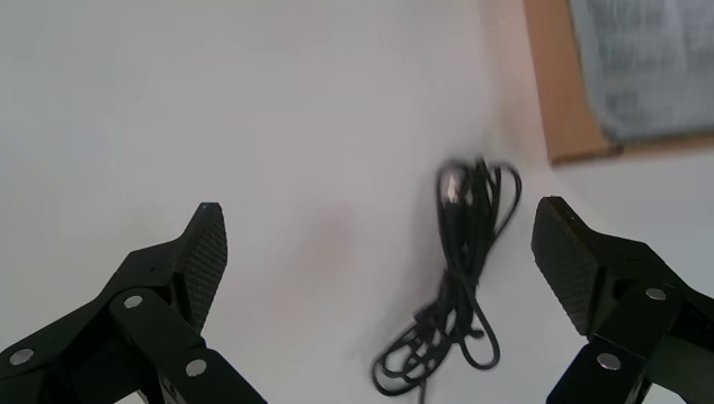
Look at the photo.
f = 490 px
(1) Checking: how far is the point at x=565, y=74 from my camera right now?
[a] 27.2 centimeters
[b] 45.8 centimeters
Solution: [a] 27.2 centimeters
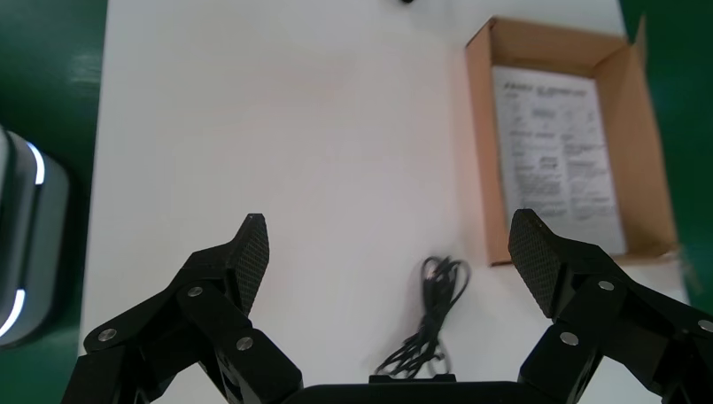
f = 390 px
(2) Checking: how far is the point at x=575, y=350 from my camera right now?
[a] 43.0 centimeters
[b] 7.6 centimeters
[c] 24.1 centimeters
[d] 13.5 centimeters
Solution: [b] 7.6 centimeters
